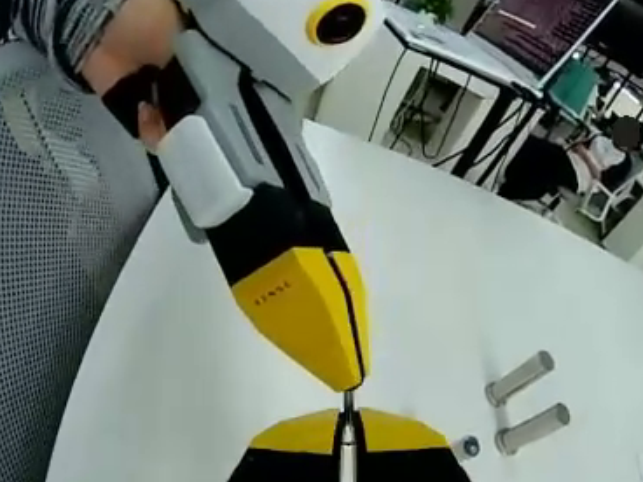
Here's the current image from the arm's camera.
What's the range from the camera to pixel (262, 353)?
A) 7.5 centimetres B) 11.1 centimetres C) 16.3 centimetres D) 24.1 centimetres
D) 24.1 centimetres
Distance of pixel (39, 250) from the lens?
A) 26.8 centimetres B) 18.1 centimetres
B) 18.1 centimetres
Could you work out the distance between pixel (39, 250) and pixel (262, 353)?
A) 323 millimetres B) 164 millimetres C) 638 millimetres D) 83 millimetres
B) 164 millimetres
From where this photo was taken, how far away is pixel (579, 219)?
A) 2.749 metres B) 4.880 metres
A) 2.749 metres
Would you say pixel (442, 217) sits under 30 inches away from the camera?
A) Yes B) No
A) Yes
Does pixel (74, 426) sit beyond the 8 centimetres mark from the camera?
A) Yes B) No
A) Yes
